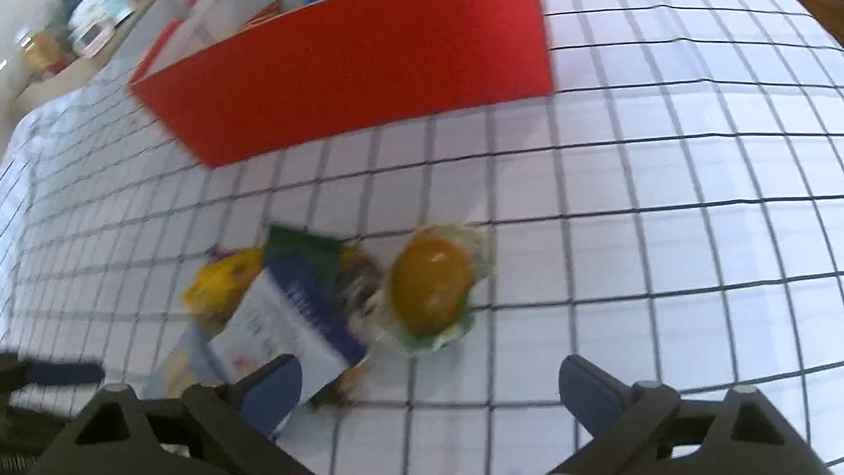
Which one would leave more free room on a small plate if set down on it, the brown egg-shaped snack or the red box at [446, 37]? the brown egg-shaped snack
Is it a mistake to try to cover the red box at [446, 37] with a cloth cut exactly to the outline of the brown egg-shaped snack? yes
